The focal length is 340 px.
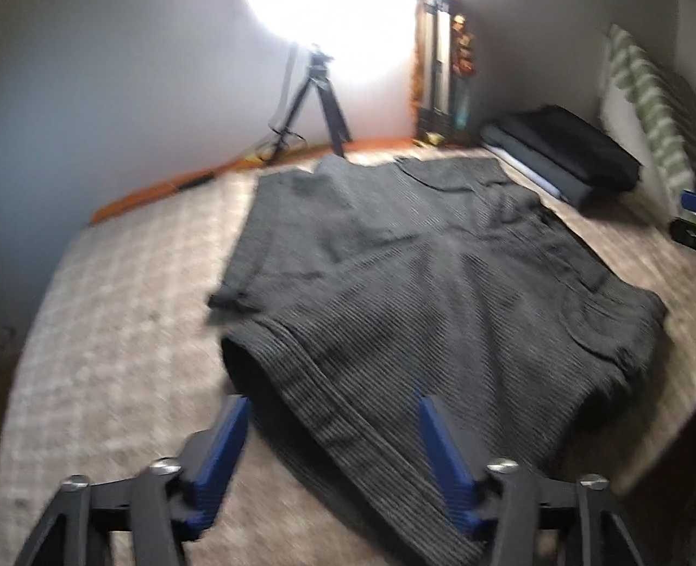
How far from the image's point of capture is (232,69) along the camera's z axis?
440mm

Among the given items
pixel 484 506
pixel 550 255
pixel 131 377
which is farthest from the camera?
pixel 550 255

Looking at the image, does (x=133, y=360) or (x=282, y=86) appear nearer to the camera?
(x=133, y=360)

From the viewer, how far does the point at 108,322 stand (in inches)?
11.19

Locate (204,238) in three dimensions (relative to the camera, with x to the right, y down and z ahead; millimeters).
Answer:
(-169, -54, 371)

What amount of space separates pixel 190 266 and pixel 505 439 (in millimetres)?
333

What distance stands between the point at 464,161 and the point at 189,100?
0.445 meters

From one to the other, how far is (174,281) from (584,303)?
0.406m

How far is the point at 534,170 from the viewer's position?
1.508ft

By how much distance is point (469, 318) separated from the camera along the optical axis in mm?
227

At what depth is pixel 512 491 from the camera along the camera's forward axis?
0.059 metres

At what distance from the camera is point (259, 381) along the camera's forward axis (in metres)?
0.220

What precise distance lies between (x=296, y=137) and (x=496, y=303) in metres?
0.454

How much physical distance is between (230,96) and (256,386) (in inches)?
18.60

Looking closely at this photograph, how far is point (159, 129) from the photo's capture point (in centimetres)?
46.3

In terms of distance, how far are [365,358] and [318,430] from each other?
0.057 meters

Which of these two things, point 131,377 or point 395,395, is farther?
point 131,377

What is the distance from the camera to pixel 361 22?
1.413 feet

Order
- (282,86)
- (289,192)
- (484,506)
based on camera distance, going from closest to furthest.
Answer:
(484,506) → (289,192) → (282,86)

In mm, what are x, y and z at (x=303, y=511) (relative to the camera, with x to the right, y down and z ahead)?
(-26, 137, 168)

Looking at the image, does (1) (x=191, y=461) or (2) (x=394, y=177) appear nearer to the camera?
(1) (x=191, y=461)

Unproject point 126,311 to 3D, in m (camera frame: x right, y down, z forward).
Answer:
(-0.229, 0.025, 0.294)

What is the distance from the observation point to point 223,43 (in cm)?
40.4
